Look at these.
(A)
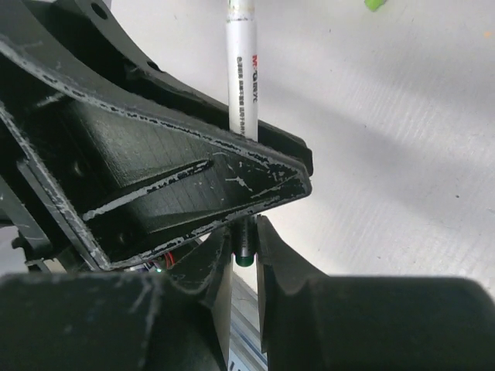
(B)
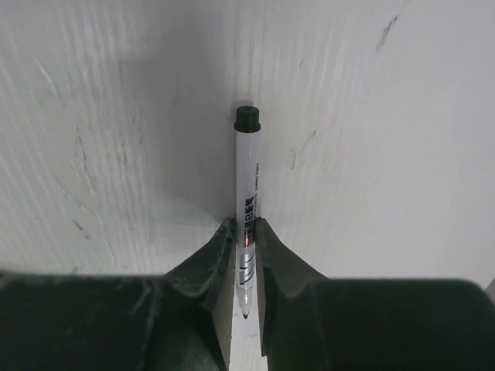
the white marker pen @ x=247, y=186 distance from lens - 13.0 centimeters
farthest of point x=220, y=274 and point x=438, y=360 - Point x=220, y=274
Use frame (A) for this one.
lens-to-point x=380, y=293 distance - 3.3 centimeters
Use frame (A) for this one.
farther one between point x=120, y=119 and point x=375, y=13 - Point x=375, y=13
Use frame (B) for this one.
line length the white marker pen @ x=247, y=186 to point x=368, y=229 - 8.8 centimeters
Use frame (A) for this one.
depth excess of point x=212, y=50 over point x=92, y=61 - 18.2 centimeters
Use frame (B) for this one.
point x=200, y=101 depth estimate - 11.3 centimeters
